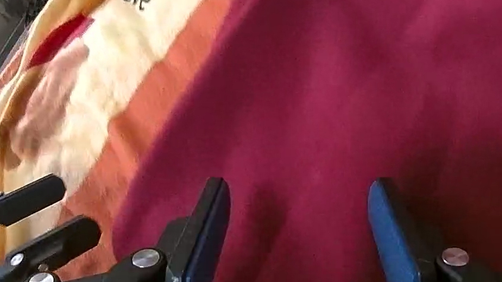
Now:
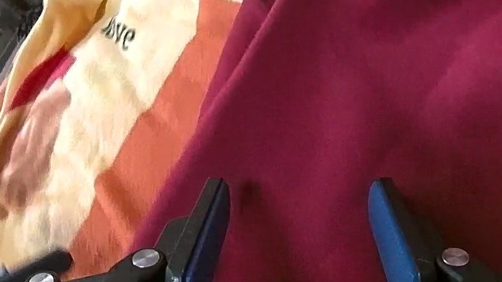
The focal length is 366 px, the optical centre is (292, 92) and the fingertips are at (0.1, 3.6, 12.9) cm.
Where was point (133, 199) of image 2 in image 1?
[143, 138]
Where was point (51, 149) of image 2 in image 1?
[68, 98]
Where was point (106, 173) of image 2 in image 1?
[119, 116]
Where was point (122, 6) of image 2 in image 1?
out of view
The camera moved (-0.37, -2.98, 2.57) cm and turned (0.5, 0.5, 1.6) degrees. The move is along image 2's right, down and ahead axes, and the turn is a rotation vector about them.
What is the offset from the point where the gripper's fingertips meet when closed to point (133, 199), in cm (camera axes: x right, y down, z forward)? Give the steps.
Same point in image 1: (143, 138)
Lens distortion: too large to triangulate
Depth: about 19.7 cm
Right of the camera: about -9.5 cm
Down from the camera: about 6.4 cm
From the fingertips = (right, down, depth) - fingertips = (-9.5, 6.4, 19.7) - (0.1, 3.6, 12.9) = (-9.6, 2.8, 6.8) cm
Would closing now pinch that exact spot? no
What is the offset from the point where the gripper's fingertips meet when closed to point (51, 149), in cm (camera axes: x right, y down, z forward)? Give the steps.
Same point in image 1: (68, 98)
Lens distortion: too large to triangulate
Depth: about 22.7 cm
Right of the camera: about -17.9 cm
Down from the camera: about 4.2 cm
From the fingertips = (right, down, depth) - fingertips = (-17.9, 4.2, 22.7) - (0.1, 3.6, 12.9) = (-18.0, 0.6, 9.8) cm
Would closing now pinch that exact spot? no
